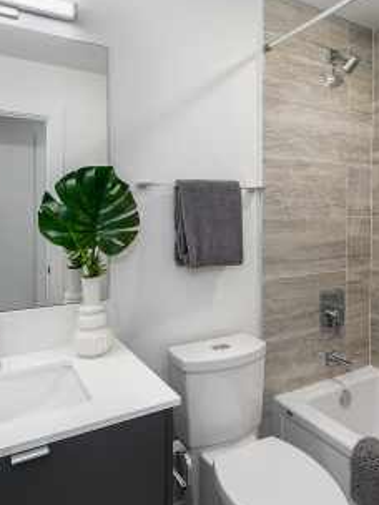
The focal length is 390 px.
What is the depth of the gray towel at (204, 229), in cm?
165.3
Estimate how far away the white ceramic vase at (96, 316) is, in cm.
134.8
